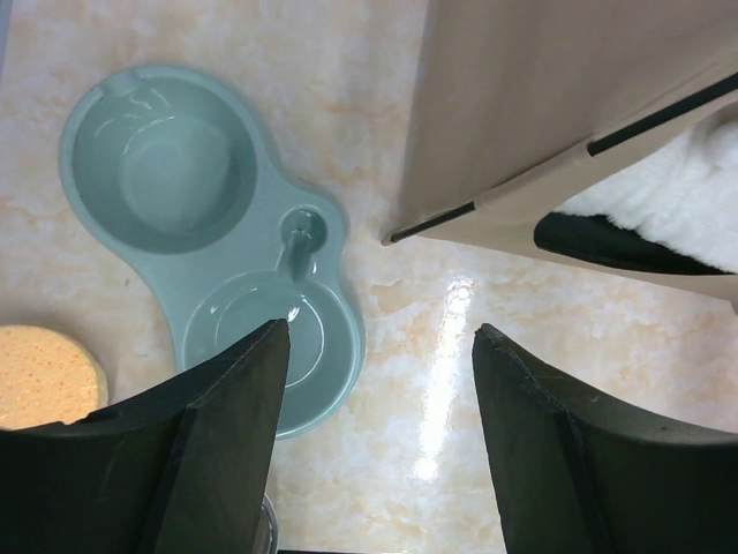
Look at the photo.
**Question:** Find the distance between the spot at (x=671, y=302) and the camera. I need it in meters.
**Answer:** The camera is 0.464 m from the spot at (x=671, y=302).

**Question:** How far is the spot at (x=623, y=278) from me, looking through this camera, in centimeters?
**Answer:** About 45.0 cm.

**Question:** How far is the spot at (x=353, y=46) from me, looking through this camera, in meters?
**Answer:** It's about 0.377 m away.

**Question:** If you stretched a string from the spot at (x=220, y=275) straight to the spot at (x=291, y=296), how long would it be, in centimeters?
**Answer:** Straight line: 6.7 cm.

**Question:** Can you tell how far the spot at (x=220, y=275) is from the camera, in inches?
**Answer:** The spot at (x=220, y=275) sits about 12.6 in away.

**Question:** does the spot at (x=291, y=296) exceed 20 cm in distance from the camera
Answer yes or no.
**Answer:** yes

